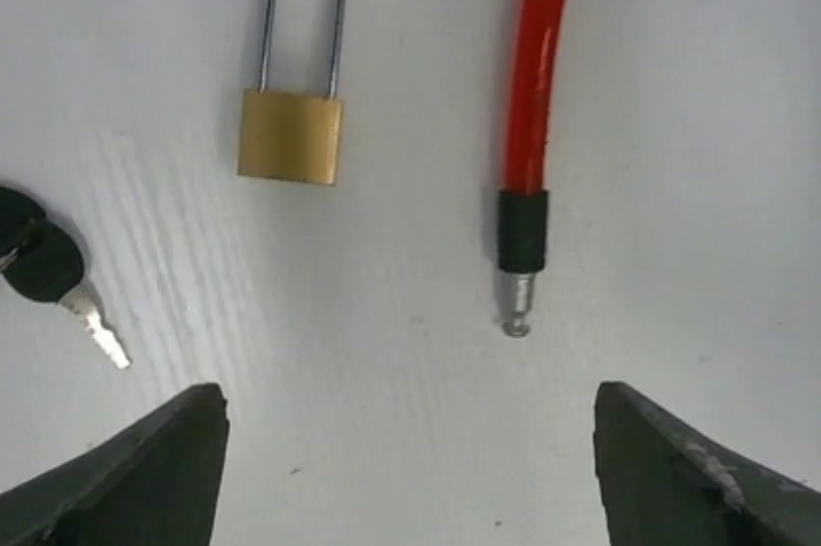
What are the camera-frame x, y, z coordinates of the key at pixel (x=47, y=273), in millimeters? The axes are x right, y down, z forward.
(-113, -7, 238)

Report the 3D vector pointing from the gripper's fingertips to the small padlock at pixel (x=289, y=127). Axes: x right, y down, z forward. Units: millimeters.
(-37, -70, 86)

